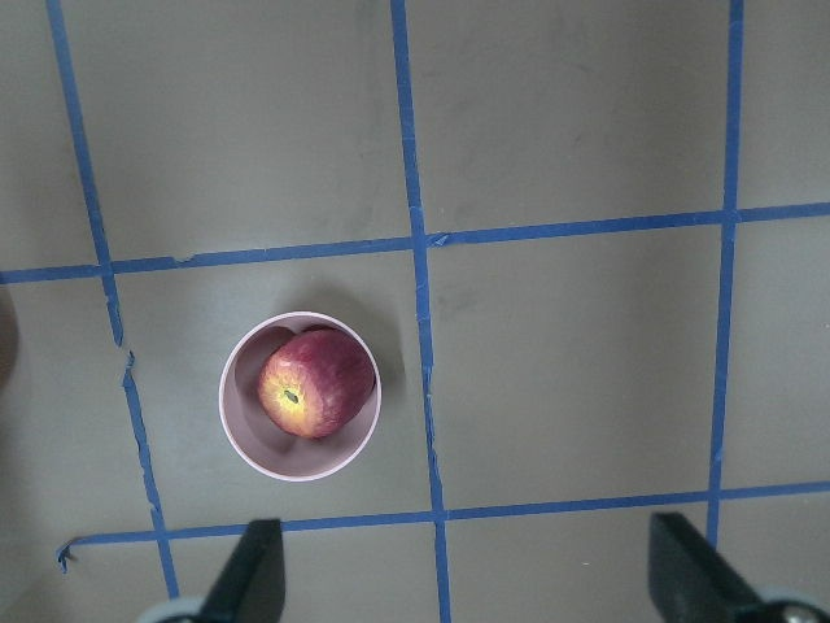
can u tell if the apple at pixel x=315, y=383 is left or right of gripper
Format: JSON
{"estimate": "left"}

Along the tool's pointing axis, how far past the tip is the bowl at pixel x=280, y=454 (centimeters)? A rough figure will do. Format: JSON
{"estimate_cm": 30}

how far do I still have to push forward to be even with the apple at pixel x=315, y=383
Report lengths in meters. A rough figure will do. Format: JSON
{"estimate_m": 0.27}

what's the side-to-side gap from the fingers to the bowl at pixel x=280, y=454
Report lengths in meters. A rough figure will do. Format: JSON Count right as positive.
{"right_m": -0.12}

